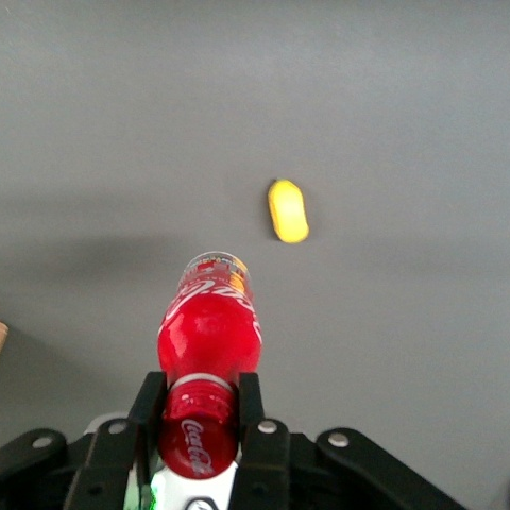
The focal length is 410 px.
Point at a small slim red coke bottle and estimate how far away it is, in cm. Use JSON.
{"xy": [209, 334], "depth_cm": 17.7}
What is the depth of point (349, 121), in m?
0.531
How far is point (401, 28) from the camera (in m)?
0.493
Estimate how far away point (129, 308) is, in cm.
61.9
